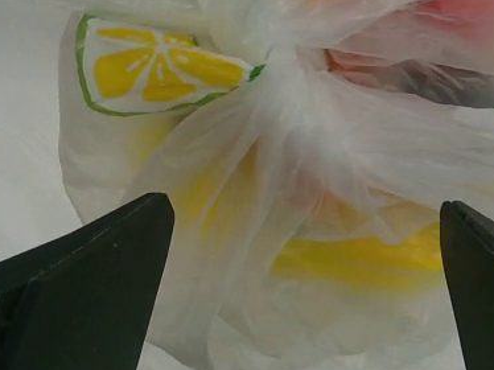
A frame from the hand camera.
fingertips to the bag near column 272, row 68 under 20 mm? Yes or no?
no
